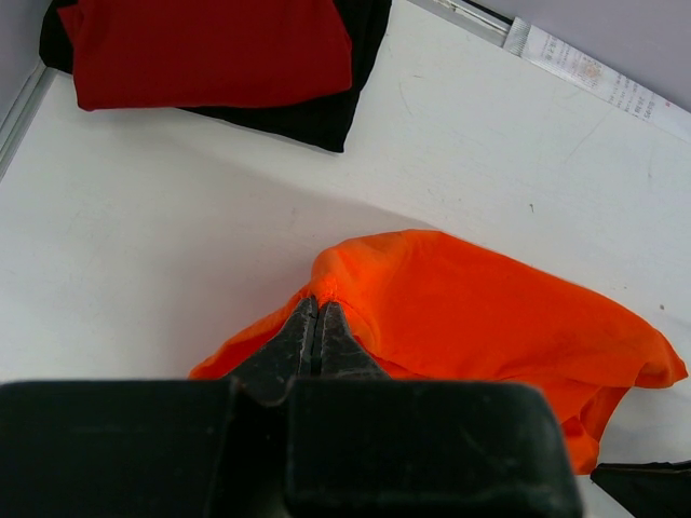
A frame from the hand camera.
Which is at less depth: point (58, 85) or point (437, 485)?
point (437, 485)

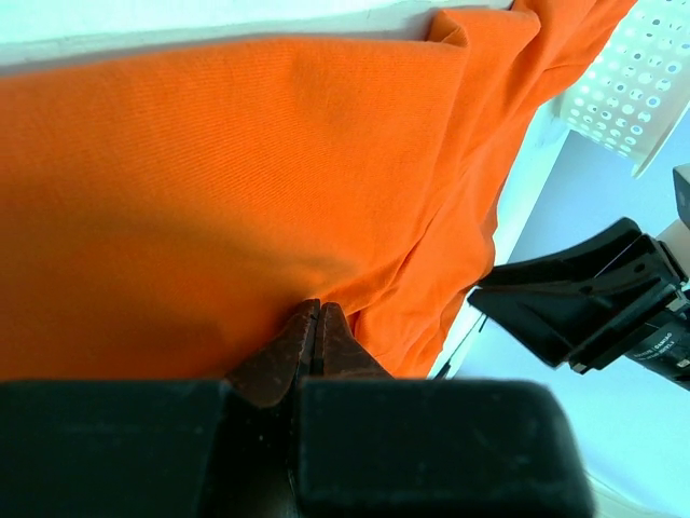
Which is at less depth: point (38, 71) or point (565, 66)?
point (38, 71)

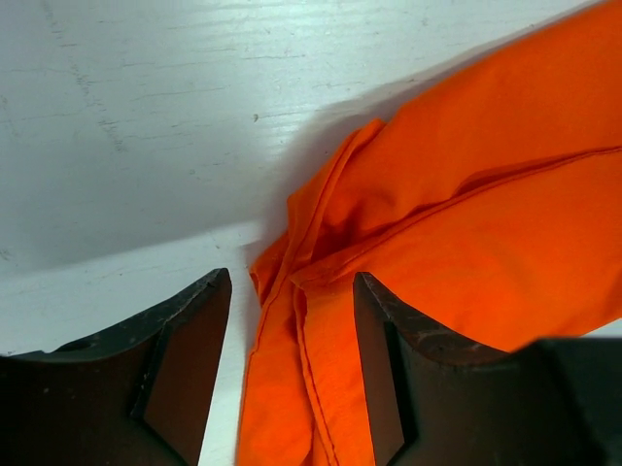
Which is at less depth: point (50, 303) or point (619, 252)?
point (50, 303)

